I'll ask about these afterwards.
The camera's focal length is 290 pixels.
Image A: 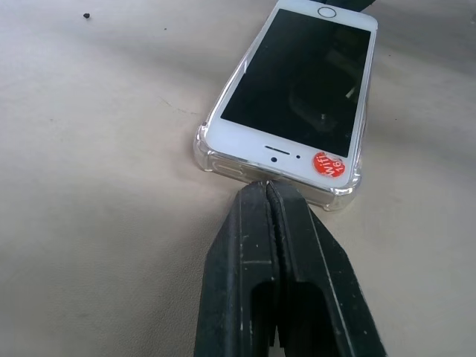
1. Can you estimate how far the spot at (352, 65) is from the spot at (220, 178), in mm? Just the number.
89
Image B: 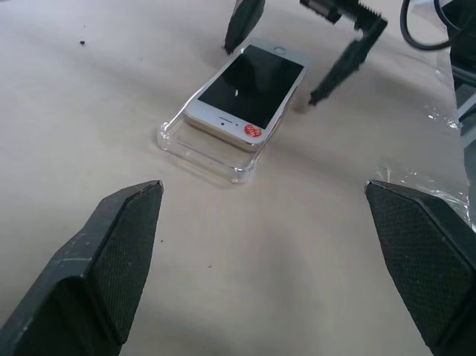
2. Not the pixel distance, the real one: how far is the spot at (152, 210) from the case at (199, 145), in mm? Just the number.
94
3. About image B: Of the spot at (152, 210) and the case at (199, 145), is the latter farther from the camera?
yes
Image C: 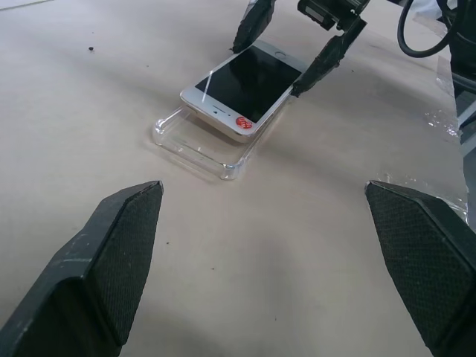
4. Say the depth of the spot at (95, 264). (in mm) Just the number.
57
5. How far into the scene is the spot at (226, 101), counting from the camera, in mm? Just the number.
205
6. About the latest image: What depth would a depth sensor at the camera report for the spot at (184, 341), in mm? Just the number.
107
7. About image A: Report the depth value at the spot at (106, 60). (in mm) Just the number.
142
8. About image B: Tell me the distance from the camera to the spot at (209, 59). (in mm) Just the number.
250
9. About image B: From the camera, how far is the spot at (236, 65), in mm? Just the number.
229
